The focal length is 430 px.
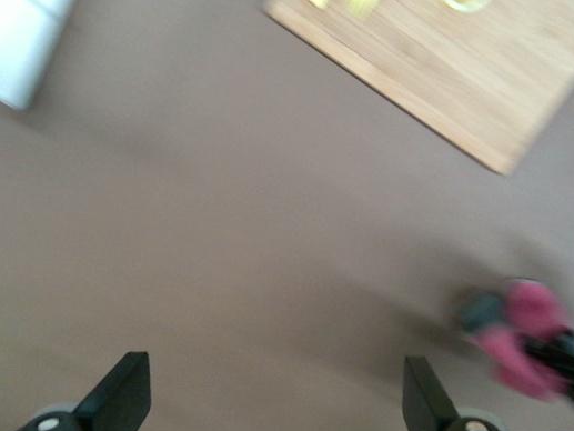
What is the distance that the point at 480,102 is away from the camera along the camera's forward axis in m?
0.48

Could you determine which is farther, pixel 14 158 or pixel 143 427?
pixel 143 427

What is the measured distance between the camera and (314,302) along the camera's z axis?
559 millimetres

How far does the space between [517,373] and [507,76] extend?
0.34 metres

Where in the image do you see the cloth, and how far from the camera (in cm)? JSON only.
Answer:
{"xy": [536, 307], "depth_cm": 47.7}

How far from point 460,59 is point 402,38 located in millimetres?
70

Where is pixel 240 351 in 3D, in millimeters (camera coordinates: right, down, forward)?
(-62, 182, 576)

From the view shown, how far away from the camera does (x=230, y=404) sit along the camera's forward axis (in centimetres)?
59.6

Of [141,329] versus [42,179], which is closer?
[42,179]

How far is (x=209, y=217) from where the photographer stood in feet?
1.74

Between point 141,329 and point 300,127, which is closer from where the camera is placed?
point 300,127

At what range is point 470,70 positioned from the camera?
47.3cm

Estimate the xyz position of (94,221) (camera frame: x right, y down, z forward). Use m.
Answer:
(-0.232, 0.008, 0.529)

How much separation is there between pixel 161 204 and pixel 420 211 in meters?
0.32

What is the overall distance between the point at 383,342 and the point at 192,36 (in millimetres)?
447

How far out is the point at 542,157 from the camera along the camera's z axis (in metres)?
0.51

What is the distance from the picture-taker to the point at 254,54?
1.582 feet

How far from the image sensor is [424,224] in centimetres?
53.3
